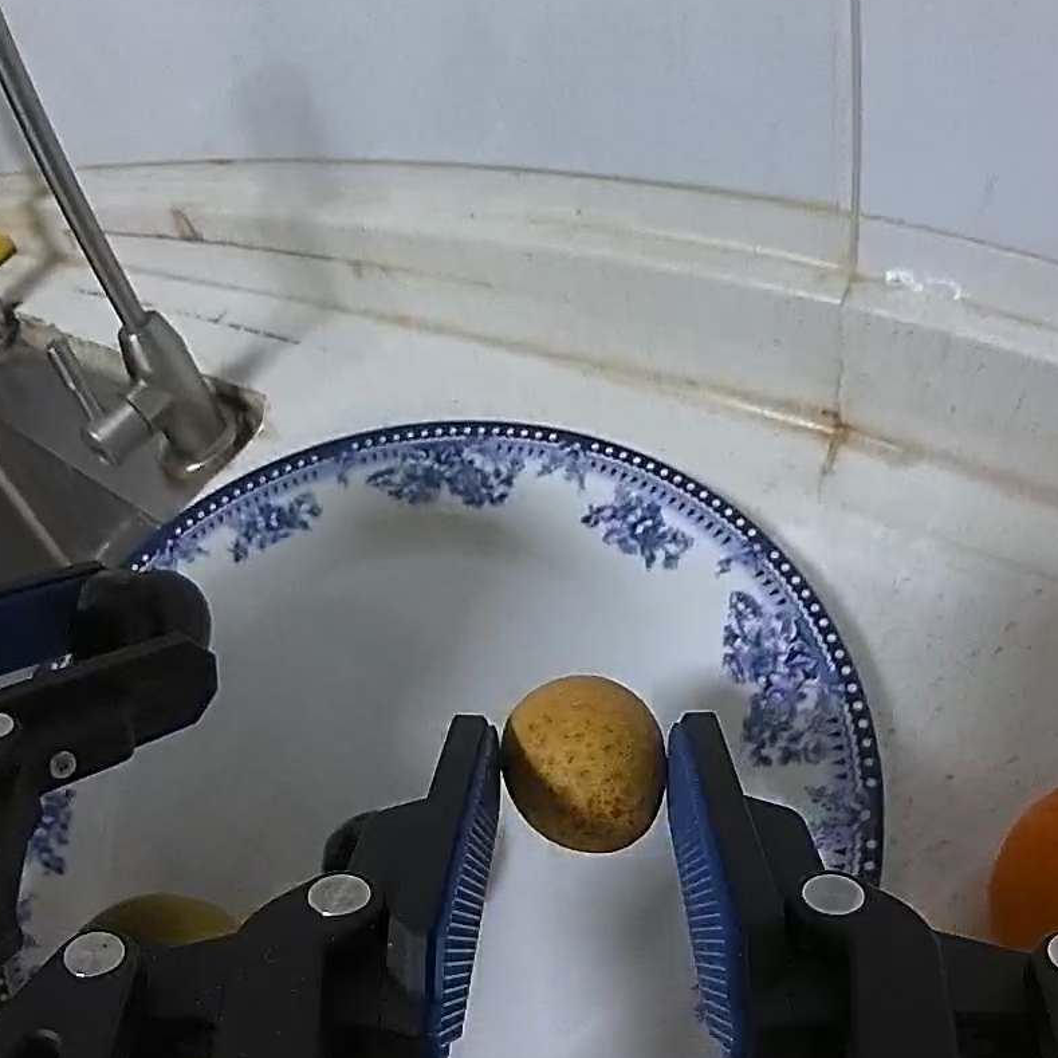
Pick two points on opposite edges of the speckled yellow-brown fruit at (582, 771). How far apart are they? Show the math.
True size ≈ 2.7 cm
Endpoints: (582, 675), (582, 852)
Apparent size = 852 − 675 = 177 px
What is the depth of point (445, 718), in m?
0.180
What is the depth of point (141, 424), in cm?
25.9
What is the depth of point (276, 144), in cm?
28.7
